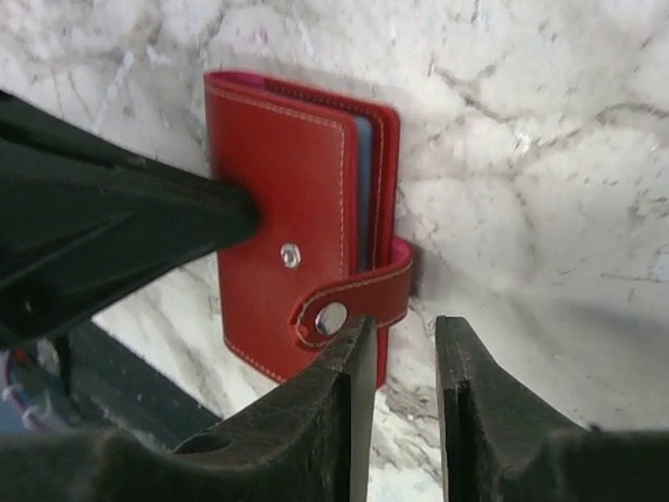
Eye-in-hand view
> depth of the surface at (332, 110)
17.4 cm
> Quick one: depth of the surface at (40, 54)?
32.6 cm
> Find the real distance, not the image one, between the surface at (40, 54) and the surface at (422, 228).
24.3 cm
